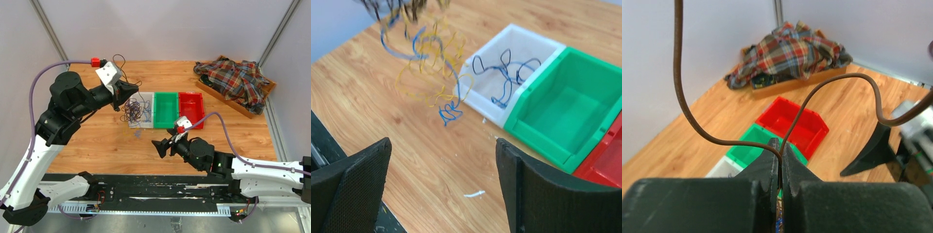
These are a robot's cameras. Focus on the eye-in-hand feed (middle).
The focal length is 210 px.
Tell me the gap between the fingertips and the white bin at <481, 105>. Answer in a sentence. From the end effector fingertips to the white bin at <481, 105> it is 23.7 cm.
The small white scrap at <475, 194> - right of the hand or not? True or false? true
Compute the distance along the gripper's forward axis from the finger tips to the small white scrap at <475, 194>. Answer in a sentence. The approach depth from the fingertips to the small white scrap at <475, 194> is about 3.9 cm.
